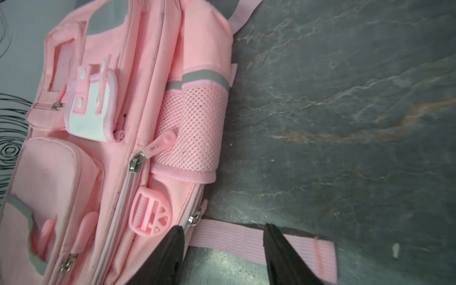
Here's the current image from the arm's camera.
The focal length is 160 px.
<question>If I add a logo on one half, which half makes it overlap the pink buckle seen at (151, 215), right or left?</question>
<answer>left</answer>
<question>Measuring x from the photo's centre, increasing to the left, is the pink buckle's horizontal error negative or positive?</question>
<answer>positive</answer>
